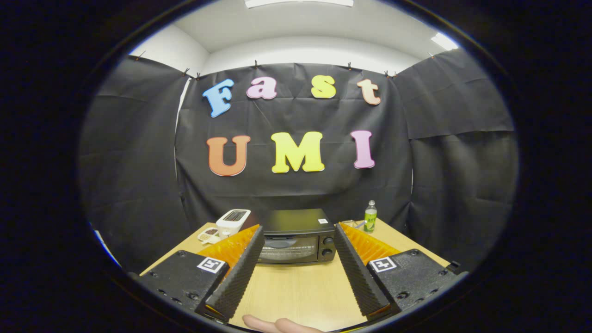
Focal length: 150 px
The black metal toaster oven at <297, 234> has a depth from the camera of 40.7 centimetres.
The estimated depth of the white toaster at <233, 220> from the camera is 54.3 centimetres.
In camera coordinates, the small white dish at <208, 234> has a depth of 59.2 centimetres.
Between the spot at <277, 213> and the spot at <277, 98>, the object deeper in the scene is the spot at <277, 98>.
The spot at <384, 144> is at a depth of 95.2 centimetres.
